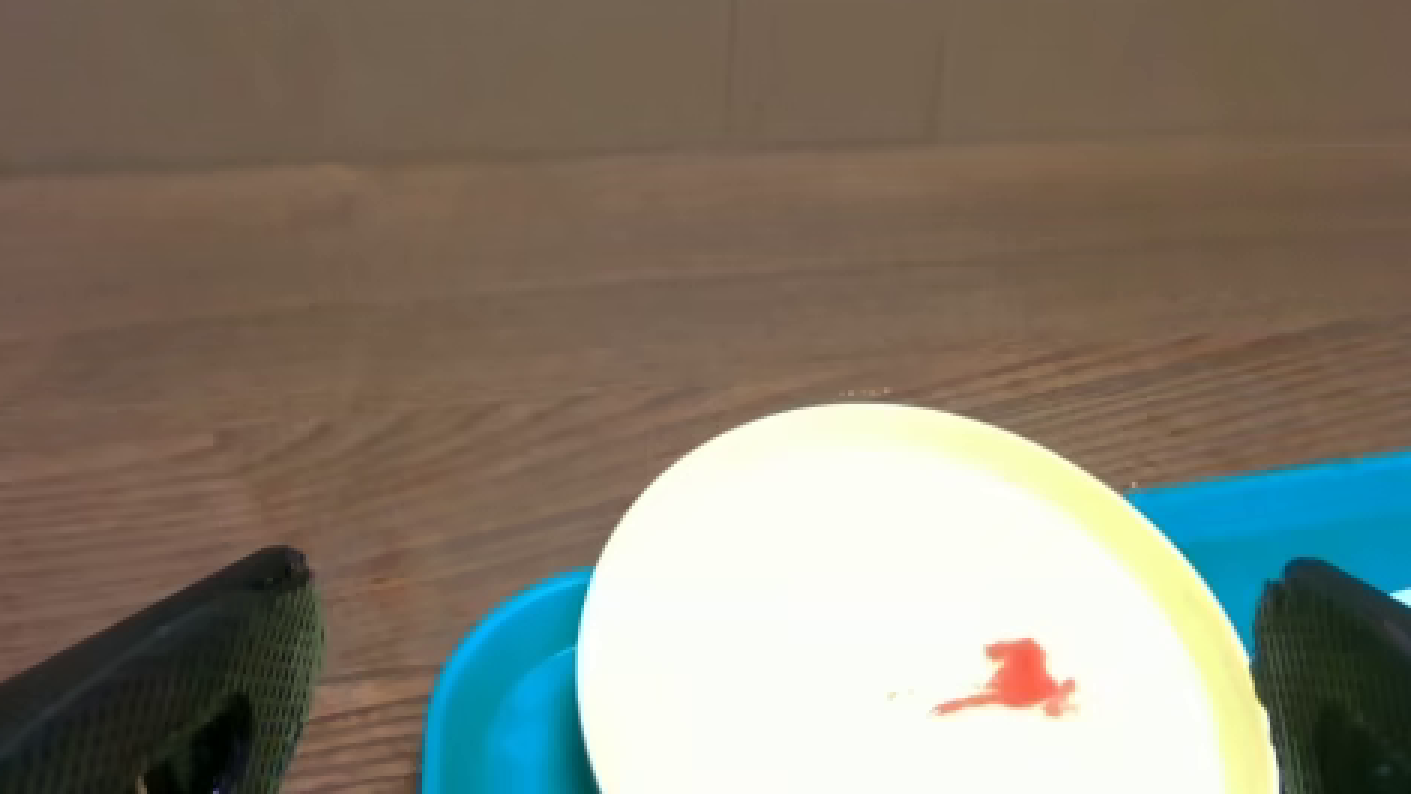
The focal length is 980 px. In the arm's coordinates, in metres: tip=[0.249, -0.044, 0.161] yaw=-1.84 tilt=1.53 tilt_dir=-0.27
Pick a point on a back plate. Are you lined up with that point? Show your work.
Back plate: at (876, 585)
Where the gripper would land, going straight down: below the picture
Offset right in the picture ≈ 0.040 m
Offset up in the picture ≈ 0.151 m
Picture right, in the arm's axes = (cos(yaw), sin(yaw)) = (cos(-1.84), sin(-1.84)) = (-0.266, -0.964)
Picture up, in the arm's axes = (-sin(yaw), cos(yaw)) = (0.964, -0.266)
Move = offset right * picture right + offset up * picture up = 0.040 * (-0.266, -0.964) + 0.151 * (0.964, -0.266) = (0.135, -0.079) m
Target = tip + move = (0.249, -0.044) + (0.135, -0.079) = (0.384, -0.123) m
Distance to move = sqrt(0.135^2 + (-0.079)^2) = 0.156 m
Lined up (within 0.02 m)? 0.156 >= 0.02, so no
